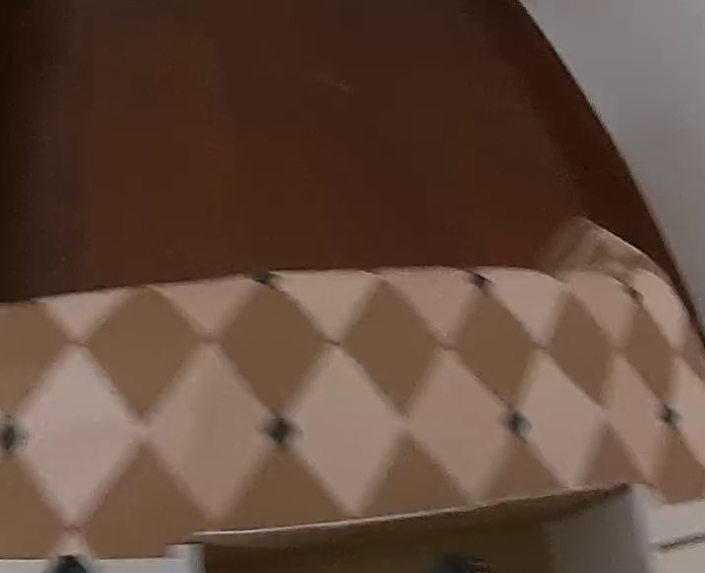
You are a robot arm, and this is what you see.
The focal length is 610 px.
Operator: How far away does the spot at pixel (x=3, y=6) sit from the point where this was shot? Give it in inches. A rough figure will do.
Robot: 42 in.
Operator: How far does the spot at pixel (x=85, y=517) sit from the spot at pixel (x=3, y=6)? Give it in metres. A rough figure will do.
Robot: 1.27 m.
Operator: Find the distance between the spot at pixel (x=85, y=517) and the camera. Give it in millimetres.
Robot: 217 mm.
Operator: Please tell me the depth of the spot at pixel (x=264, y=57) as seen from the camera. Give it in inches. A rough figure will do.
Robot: 44 in.
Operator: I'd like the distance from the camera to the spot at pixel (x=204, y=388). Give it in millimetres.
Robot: 262 mm.
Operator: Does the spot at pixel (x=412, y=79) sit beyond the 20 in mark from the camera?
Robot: Yep.
